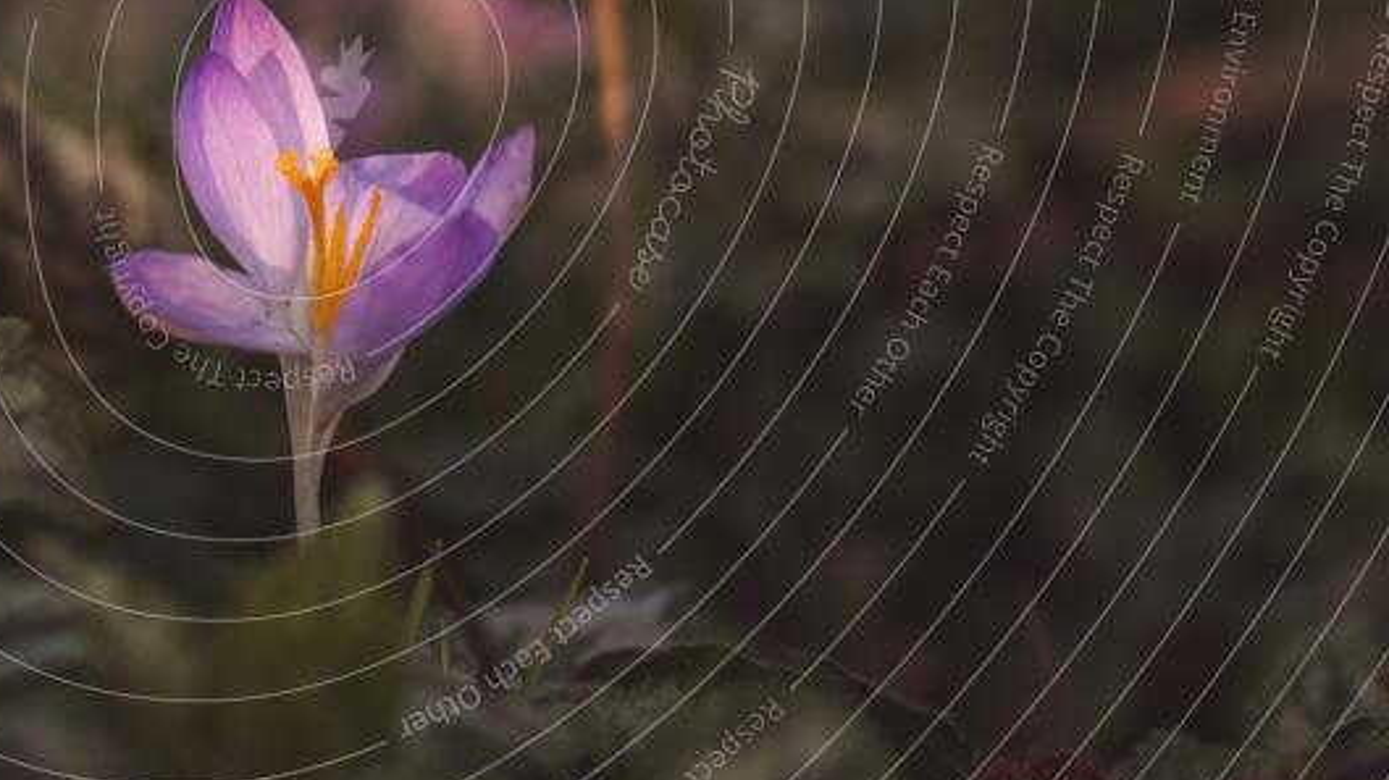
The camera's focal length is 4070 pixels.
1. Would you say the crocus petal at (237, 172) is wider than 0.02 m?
no
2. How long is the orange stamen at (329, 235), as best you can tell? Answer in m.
0.018 m
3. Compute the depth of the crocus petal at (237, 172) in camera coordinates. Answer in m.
0.402 m
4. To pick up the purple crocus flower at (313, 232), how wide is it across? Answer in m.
0.043 m
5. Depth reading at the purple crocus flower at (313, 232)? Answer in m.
0.400 m
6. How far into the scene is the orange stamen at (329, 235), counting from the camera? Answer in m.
0.402 m
